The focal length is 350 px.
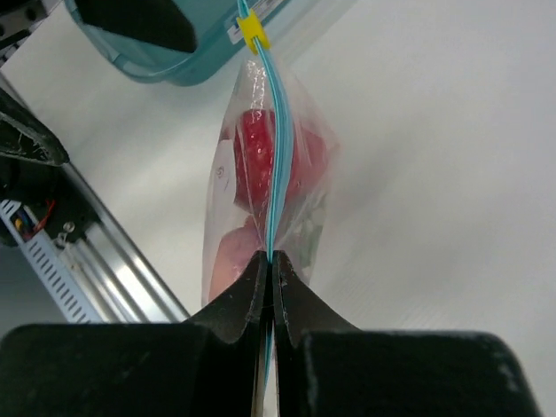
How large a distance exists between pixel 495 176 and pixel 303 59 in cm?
26.0

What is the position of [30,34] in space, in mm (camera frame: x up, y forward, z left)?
(279, 554, 397)

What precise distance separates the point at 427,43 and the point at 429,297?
289 millimetres

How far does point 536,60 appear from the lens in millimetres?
372

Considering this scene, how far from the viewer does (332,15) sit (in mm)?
436

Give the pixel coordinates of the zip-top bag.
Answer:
[227,185]

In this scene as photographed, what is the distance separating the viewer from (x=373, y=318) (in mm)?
366

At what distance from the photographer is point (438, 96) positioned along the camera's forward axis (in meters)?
0.389

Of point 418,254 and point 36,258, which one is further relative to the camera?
point 36,258

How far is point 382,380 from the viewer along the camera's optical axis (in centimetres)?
3.1

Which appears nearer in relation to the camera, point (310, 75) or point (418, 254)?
point (418, 254)

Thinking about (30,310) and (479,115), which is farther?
(30,310)

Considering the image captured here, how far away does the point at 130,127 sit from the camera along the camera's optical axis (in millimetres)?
477

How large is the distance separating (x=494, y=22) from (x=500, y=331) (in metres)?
0.337

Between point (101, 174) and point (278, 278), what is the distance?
44.4 centimetres

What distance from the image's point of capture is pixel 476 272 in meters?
0.350

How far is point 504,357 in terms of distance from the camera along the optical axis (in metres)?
0.033

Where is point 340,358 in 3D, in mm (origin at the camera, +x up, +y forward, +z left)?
(-14, 32, -6)
